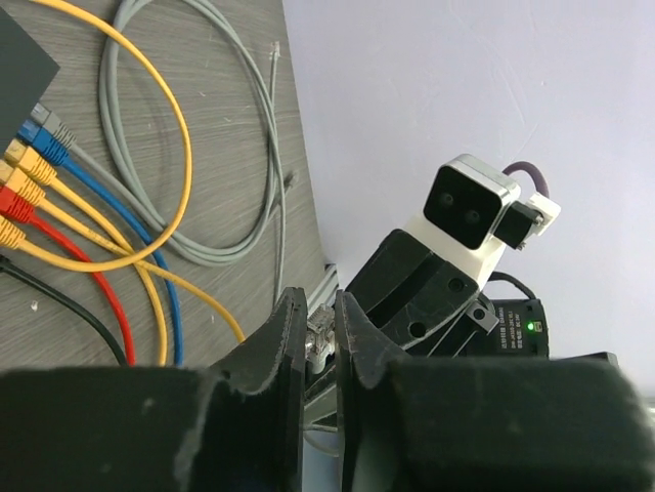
Q: Estimate how far point (x=251, y=369) lies from point (x=632, y=87) in the physical scene.
[a] 29 in
[b] 18 in
A: a
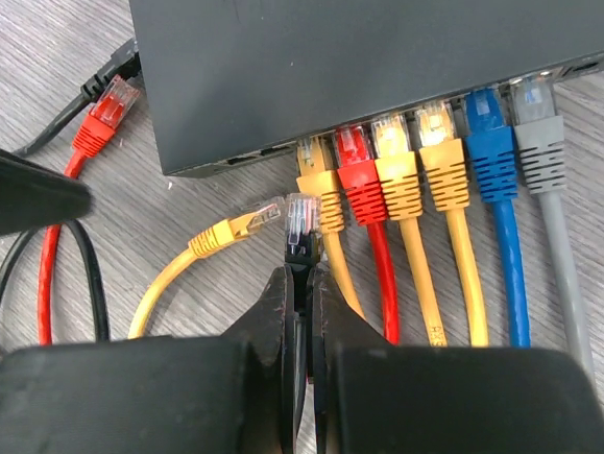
Q: Estimate how far point (x=83, y=286) lies from point (x=58, y=41) in the physical scene.
[a] 5 in
[b] 10 in
A: a
